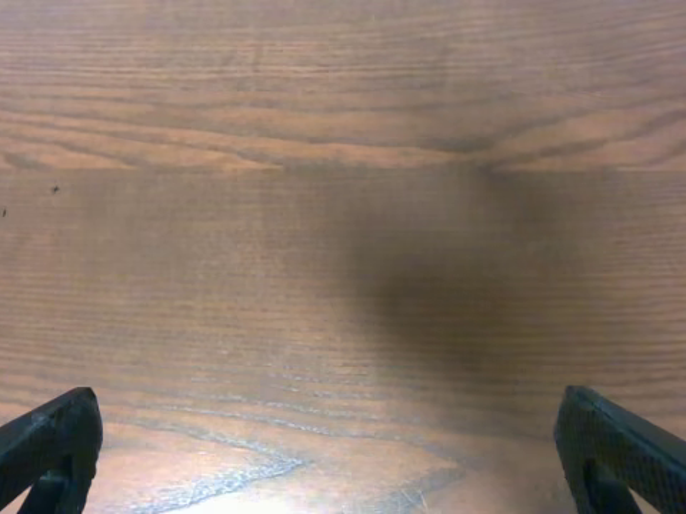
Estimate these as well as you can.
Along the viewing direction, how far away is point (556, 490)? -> It's roughly 23.9 centimetres from the lens.
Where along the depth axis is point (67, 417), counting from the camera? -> Around 8.2 centimetres.
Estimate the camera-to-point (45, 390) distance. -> Depth: 26.6 centimetres.
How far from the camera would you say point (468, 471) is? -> Around 24.3 centimetres.
